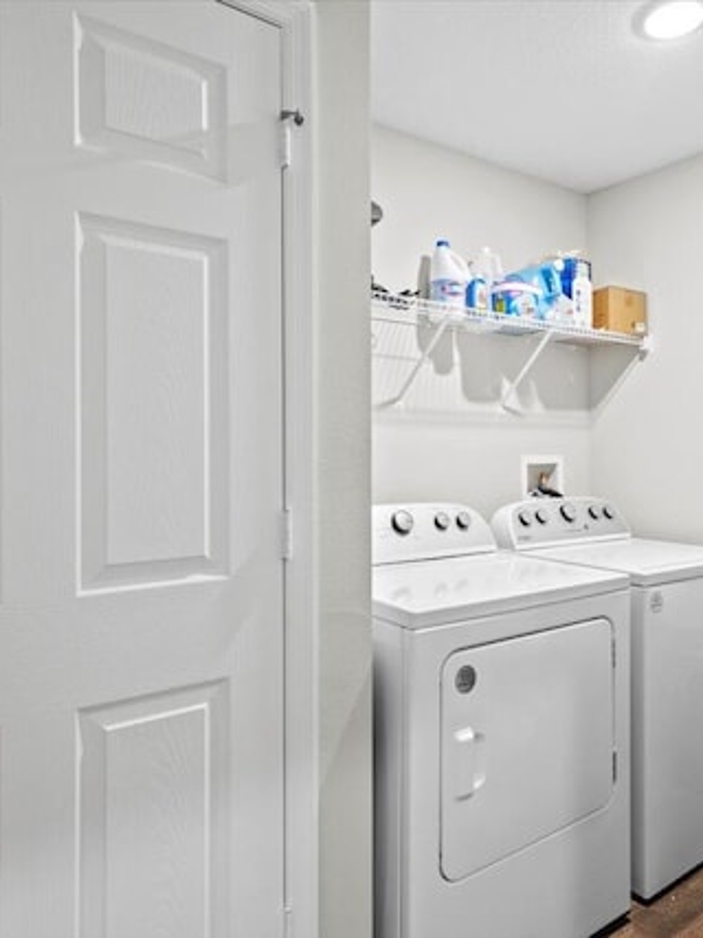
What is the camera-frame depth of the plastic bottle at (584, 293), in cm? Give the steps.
Edge pixels: (582, 257), (581, 328)
Real size across the line of sight ≈ 27.7 cm
Size in pixels = √((582 - 581)² + (328 - 257)²) = 71 px
Focal length ≈ 690 px
Distance from the camera = focal length · real size / size in pixels = 690 · 27.7 / 71 = 269.2 cm
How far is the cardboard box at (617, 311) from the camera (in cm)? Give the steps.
Edge pixels: (592, 310), (649, 310)
Real size across the line of sight ≈ 23.3 cm
Size in pixels = 649 - 592 = 57 px
Distance from the camera = focal length · real size / size in pixels = 690 · 23.3 / 57 = 282.1 cm
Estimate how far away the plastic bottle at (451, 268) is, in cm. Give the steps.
Edge pixels: (447, 238), (440, 304)
Real size across the line of sight ≈ 22.9 cm
Size in pixels = √((447 - 440)² + (304 - 238)²) = 66 px
Distance from the camera = focal length · real size / size in pixels = 690 · 22.9 / 66 = 239.4 cm
